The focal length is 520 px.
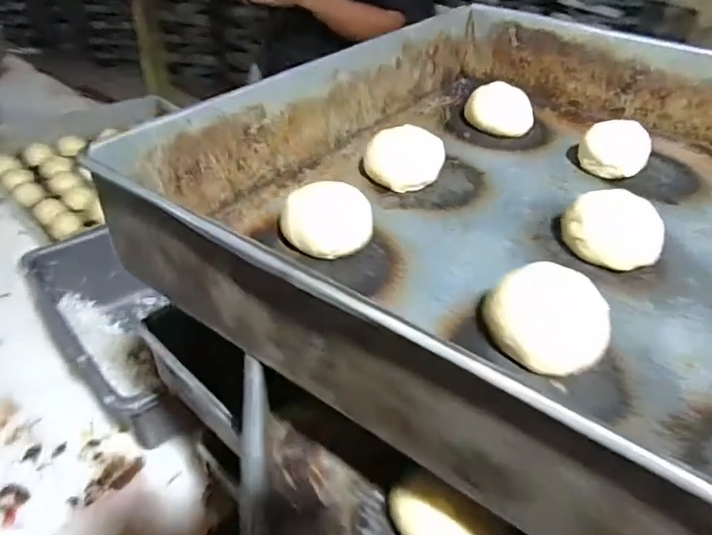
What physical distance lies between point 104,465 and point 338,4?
1018 mm

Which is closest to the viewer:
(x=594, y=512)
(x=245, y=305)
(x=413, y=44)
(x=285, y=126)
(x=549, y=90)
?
(x=594, y=512)

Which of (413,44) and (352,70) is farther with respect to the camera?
(413,44)

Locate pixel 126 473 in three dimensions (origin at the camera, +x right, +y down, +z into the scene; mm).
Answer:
(-258, 232, 590)

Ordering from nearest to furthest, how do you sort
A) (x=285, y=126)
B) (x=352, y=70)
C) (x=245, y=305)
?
(x=245, y=305), (x=285, y=126), (x=352, y=70)

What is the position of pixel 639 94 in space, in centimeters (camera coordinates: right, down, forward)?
(24.4, -14.9, 45.2)

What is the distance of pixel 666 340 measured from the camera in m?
0.267

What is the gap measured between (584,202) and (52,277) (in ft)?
2.087

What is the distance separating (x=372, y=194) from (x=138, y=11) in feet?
8.268

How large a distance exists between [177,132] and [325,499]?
0.205 m

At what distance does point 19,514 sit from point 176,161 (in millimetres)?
484

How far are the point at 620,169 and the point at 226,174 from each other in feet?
0.920

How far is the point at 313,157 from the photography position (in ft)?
1.273

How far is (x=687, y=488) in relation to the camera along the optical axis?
5.08 inches

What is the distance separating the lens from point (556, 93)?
493 millimetres

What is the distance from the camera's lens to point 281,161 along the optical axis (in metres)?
0.358

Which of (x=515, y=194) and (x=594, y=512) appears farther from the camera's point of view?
(x=515, y=194)

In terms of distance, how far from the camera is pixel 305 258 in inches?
11.81

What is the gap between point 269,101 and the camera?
32.6 cm

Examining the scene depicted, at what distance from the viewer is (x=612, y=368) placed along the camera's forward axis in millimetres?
250

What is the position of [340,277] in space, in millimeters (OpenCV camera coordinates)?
(-8, 6, 288)

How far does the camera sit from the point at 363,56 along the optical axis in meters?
0.392
